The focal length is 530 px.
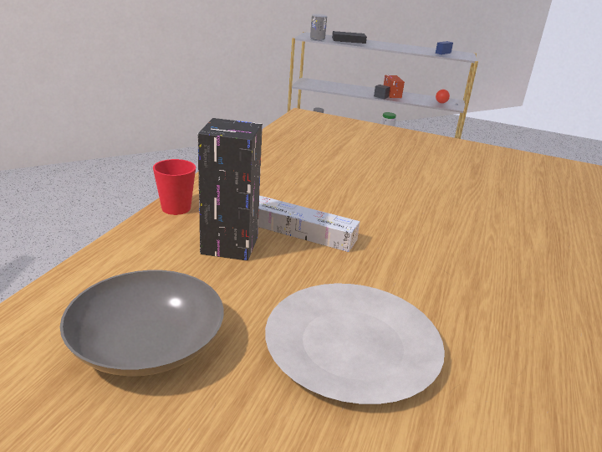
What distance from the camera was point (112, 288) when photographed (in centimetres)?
67.6

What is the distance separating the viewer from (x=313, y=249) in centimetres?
85.6

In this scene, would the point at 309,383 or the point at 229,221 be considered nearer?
the point at 309,383

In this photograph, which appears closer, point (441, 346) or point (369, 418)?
point (369, 418)

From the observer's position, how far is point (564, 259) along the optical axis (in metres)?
0.891

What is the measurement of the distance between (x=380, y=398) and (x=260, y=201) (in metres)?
0.439

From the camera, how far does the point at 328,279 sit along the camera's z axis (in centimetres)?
78.7

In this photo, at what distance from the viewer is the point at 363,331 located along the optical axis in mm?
683

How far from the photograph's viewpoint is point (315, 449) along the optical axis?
0.525 metres

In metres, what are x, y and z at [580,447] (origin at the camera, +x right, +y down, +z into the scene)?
(0.290, 0.230, 0.551)

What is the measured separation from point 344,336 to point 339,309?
0.053m

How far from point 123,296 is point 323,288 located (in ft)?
0.868

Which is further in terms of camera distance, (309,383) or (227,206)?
(227,206)

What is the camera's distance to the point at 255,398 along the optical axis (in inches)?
22.73

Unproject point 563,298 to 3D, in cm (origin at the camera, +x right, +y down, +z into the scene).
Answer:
(39.0, 10.7, 78.9)

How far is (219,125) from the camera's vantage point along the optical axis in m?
0.758

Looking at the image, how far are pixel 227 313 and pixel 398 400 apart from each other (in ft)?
0.819
